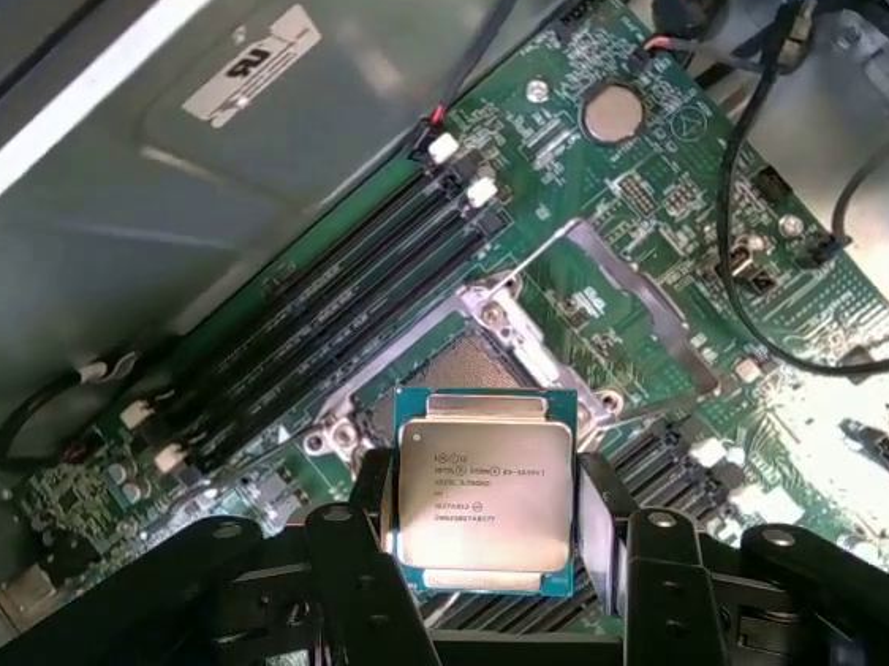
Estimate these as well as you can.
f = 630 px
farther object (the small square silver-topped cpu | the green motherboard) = green motherboard
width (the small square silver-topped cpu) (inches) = 1.5
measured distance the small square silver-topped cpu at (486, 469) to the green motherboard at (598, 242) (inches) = 2.8
